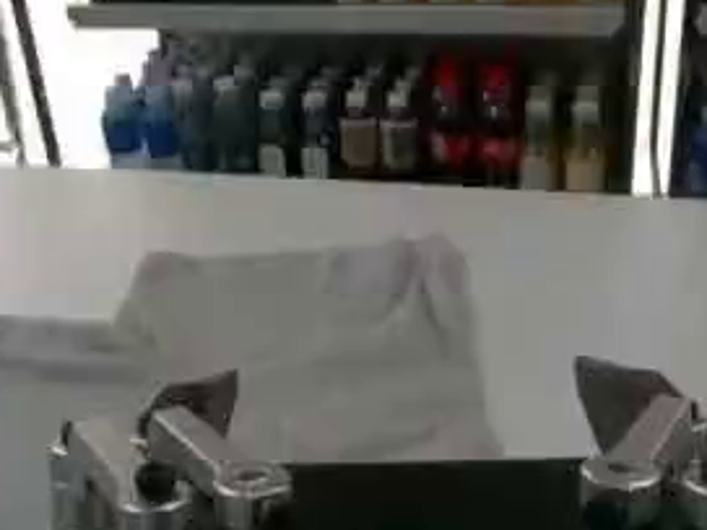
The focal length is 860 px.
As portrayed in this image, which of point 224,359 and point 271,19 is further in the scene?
point 271,19

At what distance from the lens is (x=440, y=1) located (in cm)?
125.1

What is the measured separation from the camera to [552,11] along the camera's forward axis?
1.191m

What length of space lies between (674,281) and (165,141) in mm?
1167

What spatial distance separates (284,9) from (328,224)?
853 millimetres

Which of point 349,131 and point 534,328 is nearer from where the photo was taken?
point 534,328

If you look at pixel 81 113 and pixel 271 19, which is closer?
pixel 271 19

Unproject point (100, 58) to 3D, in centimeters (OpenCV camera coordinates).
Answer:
(-63.9, -52.3, 217.0)

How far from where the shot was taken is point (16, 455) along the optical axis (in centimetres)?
37.0

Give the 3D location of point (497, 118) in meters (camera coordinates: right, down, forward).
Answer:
(0.219, -0.223, 1.288)

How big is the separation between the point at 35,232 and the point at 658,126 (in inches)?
34.39

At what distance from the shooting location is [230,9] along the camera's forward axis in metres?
1.329

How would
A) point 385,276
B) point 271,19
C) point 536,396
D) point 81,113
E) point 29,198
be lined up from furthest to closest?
point 81,113, point 271,19, point 29,198, point 385,276, point 536,396

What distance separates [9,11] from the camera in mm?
2186

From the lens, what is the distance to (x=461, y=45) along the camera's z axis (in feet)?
4.697

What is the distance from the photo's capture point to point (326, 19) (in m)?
1.291

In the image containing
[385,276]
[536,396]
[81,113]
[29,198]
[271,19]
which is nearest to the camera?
[536,396]

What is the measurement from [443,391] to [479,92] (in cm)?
98.4

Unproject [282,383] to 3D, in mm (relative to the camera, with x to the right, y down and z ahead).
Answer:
(-32, 53, 397)

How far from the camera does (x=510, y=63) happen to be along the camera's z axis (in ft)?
4.449

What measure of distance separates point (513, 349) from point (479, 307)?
0.039 metres

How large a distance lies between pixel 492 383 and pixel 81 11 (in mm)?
1240

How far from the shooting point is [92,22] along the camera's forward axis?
1424 mm
